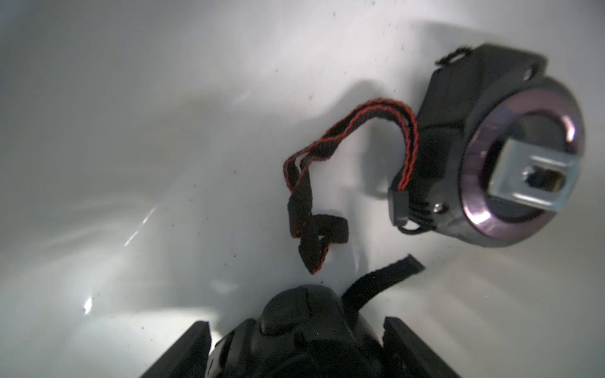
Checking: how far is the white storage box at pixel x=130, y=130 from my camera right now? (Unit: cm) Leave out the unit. 8.6
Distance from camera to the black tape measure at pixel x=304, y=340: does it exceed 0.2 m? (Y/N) N.
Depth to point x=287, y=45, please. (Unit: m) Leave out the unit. 0.083
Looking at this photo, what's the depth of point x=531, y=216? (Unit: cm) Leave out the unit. 7.9
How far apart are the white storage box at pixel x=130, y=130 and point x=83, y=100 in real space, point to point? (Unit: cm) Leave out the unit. 1.9
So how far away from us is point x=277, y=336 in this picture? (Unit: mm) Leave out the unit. 78
